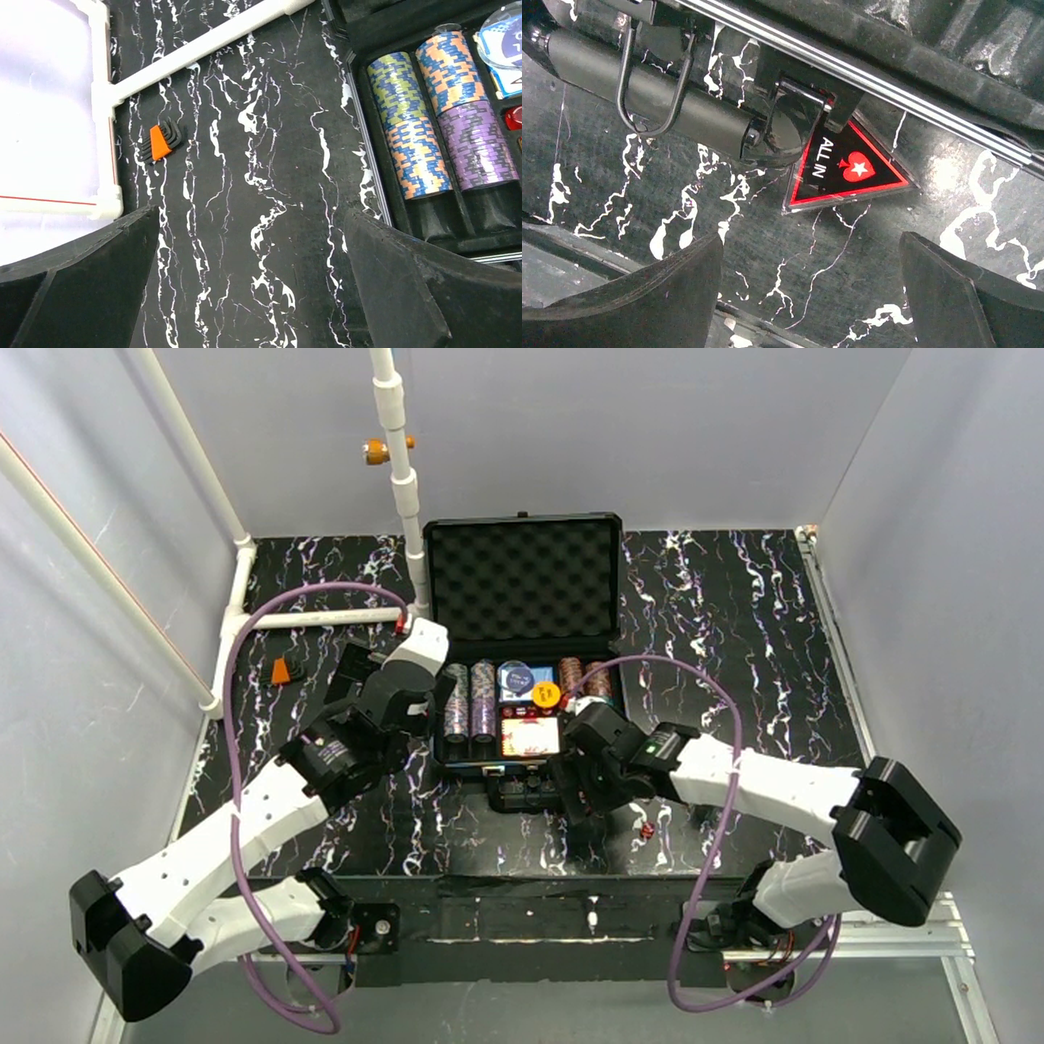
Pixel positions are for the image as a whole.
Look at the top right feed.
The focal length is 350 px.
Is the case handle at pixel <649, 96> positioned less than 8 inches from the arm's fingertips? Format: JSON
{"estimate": true}

